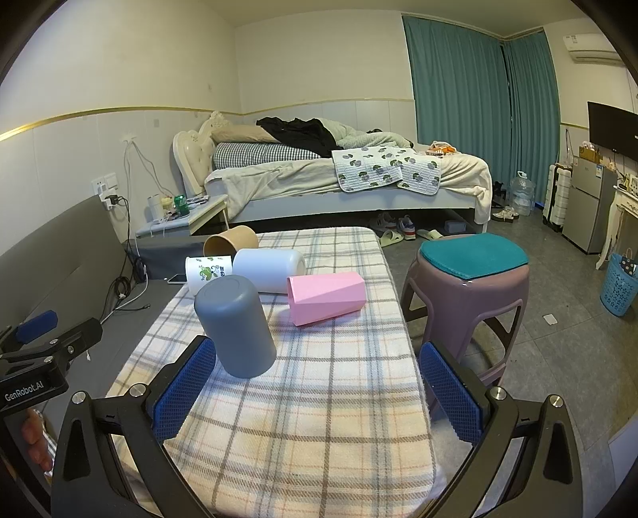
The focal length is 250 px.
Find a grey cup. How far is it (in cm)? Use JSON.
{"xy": [235, 327], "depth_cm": 22.1}
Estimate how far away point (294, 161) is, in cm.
148.9
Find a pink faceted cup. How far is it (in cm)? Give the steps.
Location: (327, 297)
Edge pixels: (323, 274), (330, 318)
Size in pixels = sqrt((330 - 323)^2 + (318 - 274)^2) = 45 px
True size ≈ 5.7 cm
Distance from the camera = focal length * true size / size in pixels = 250 * 5.7 / 45 = 31.7 cm
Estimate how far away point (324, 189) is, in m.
1.458
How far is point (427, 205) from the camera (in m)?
1.447
